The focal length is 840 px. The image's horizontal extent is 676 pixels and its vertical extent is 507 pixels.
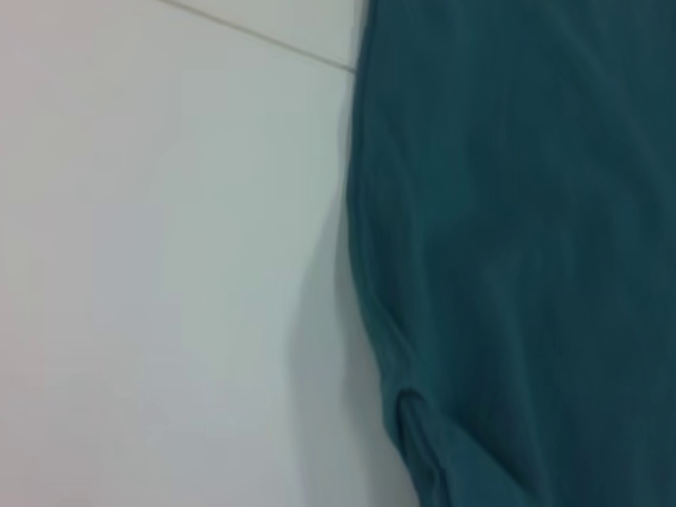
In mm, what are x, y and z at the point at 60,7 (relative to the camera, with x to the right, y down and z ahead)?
(-83, -73, 256)

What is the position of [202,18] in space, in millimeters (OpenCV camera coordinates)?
(-44, -76, 277)

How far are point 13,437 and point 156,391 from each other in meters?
0.03

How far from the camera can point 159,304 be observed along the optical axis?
0.727 feet

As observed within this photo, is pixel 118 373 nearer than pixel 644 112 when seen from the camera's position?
Yes

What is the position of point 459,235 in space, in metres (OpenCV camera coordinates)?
(0.039, -0.006, 0.268)

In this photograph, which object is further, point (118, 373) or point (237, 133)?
point (237, 133)

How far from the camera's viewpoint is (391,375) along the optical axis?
236 mm

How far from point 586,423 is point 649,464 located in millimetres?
24

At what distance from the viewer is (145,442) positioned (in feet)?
0.66

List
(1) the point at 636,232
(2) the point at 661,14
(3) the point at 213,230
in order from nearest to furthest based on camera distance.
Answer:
(3) the point at 213,230 < (1) the point at 636,232 < (2) the point at 661,14

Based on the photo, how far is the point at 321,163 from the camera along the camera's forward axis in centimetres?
26.8

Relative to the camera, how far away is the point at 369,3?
314 millimetres

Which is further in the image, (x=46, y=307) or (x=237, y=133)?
(x=237, y=133)

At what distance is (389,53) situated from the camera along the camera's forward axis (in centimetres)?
30.1

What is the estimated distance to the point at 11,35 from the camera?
0.24m

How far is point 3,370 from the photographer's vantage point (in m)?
0.20

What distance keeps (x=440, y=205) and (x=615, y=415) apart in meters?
0.09

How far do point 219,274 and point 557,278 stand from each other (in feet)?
0.38

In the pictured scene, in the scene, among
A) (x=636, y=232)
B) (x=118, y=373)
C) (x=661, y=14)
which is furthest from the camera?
(x=661, y=14)

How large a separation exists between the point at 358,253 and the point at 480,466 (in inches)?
2.83

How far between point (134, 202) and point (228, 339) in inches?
1.83

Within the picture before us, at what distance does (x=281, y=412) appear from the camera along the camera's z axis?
0.723 feet
